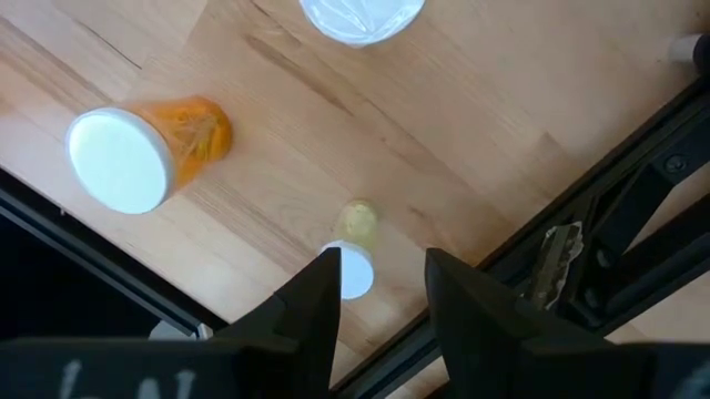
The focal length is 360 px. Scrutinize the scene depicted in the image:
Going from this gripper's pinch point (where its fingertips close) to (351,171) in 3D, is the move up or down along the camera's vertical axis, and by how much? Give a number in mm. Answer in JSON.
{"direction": "up", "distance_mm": 35}

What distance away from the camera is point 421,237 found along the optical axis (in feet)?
0.701

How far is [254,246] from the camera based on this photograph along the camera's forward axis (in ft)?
0.753

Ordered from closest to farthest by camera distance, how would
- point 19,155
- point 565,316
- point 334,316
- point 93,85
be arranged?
point 334,316
point 565,316
point 93,85
point 19,155

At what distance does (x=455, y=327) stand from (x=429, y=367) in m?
0.192

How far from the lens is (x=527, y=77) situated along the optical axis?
0.570ft

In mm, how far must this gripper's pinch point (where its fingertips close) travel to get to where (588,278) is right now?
98

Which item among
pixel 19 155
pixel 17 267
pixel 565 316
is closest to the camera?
pixel 565 316

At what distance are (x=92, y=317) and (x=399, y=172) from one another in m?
0.258

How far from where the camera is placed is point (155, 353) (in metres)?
0.033

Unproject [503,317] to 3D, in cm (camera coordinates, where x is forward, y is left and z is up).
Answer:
(6.4, -2.7, -2.1)

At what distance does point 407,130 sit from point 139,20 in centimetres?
15.2

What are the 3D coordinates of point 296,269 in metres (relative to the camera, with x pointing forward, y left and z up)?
(0.233, 0.037, -0.045)

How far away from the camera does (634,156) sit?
0.168m

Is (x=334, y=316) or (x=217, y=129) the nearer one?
(x=334, y=316)

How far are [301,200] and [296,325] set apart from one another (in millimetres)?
155

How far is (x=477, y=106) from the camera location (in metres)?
0.182

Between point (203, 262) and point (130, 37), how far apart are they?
139 mm

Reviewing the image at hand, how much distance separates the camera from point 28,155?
0.735ft

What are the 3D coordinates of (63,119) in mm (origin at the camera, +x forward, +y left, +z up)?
(211, 173, 49)

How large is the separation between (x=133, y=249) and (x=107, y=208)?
32mm

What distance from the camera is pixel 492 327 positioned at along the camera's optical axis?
0.066 metres

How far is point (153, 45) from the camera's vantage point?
0.620 ft

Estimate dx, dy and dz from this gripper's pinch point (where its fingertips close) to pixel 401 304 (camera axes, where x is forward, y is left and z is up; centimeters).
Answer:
(12.4, -2.0, -4.9)

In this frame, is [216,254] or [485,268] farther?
[216,254]

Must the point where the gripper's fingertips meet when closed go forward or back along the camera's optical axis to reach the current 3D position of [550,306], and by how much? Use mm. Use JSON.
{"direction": "forward", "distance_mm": 41}
